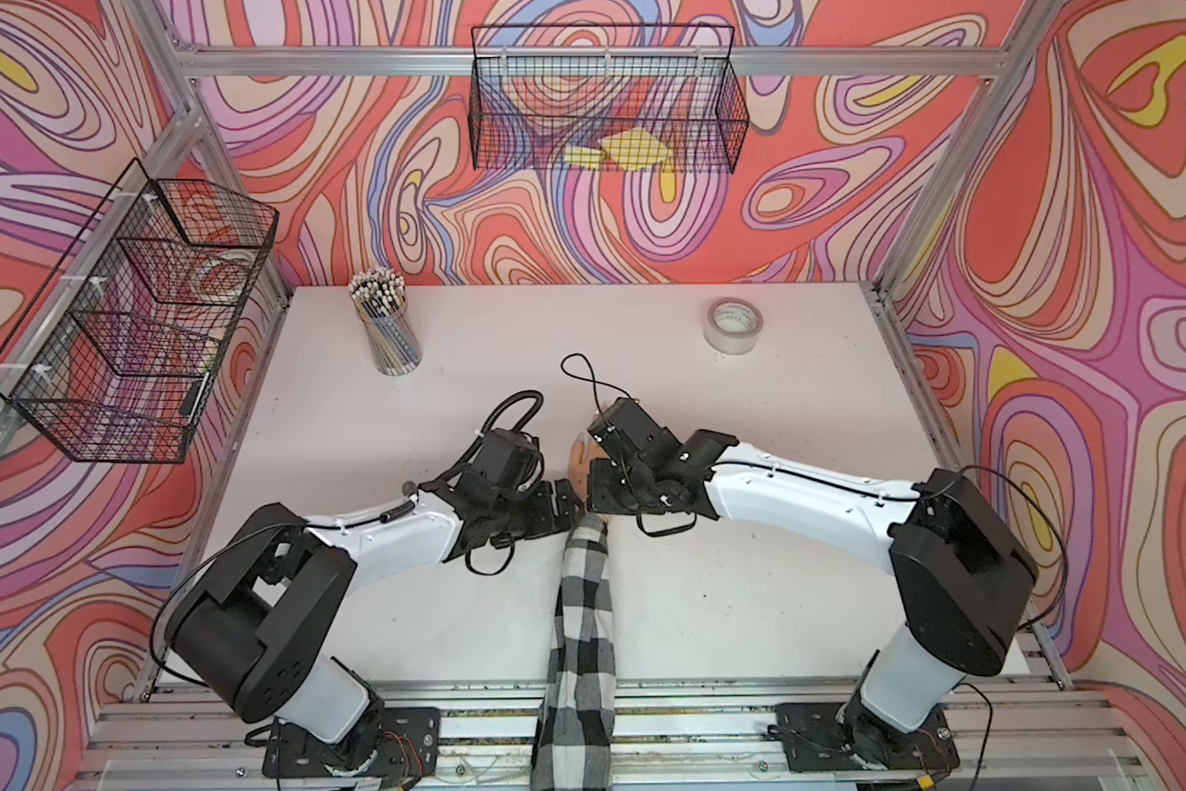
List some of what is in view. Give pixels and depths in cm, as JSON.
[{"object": "clear tape roll", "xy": [733, 325], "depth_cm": 116.2}, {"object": "yellow sticky notes", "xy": [637, 150], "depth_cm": 93.1}, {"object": "aluminium crossbar back", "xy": [189, 61], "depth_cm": 89.5}]
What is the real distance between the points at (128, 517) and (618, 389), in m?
0.663
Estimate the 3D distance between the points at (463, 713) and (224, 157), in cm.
89.6
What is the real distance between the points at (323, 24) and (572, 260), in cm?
56.9
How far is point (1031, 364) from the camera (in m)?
0.893
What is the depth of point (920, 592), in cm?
45.8
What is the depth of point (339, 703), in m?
0.609
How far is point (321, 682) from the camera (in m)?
0.556
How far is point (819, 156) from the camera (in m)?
1.063
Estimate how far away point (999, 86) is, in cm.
92.9
